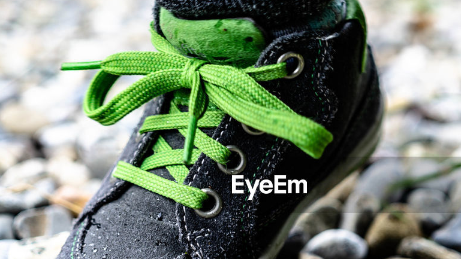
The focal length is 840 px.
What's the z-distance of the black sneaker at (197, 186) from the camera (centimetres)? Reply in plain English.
The black sneaker at (197, 186) has a depth from the camera of 29.3cm.
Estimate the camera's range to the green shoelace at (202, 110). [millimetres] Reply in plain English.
The range from the camera to the green shoelace at (202, 110) is 296mm.
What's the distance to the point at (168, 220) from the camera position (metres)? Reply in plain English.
In camera coordinates, the point at (168, 220) has a depth of 0.292m.
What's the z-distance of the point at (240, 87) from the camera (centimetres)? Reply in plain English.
The range from the camera to the point at (240, 87) is 28.6cm.
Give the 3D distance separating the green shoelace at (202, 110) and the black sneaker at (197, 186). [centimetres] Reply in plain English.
The green shoelace at (202, 110) and the black sneaker at (197, 186) are 2.7cm apart.
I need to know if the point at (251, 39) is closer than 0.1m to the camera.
No
